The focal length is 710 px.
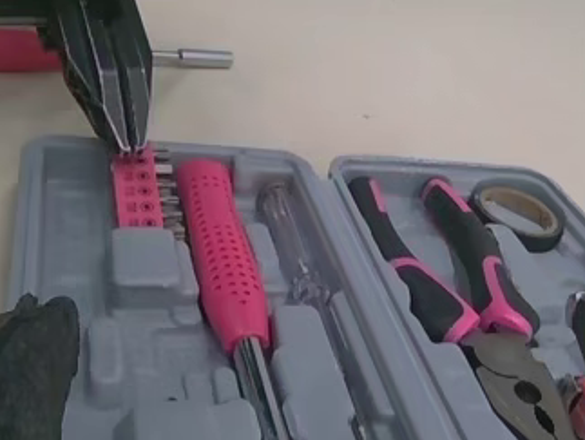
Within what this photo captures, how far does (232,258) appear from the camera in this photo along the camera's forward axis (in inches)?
9.79

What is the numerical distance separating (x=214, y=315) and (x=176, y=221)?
2.03 inches

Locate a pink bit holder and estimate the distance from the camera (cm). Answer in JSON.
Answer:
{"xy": [134, 192], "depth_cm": 26.6}

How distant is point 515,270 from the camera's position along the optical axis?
11.13 inches

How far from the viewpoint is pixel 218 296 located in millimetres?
235

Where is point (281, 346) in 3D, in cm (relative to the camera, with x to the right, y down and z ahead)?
(-0.3, 3.9, 21.9)

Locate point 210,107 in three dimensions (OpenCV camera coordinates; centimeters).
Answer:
(-4.2, -5.7, 37.1)

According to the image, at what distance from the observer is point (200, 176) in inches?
11.16

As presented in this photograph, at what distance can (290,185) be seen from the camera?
0.997 ft

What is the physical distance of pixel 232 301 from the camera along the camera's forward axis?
23.1cm

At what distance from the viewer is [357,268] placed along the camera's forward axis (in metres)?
0.256

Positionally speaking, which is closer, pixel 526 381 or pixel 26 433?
pixel 26 433

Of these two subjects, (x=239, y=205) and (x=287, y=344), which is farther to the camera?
(x=239, y=205)

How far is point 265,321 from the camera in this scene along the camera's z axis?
230 mm

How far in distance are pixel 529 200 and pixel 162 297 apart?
187 millimetres

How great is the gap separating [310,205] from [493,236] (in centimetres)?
7.7

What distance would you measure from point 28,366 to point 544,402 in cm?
18.3

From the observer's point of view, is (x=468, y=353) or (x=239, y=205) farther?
(x=239, y=205)
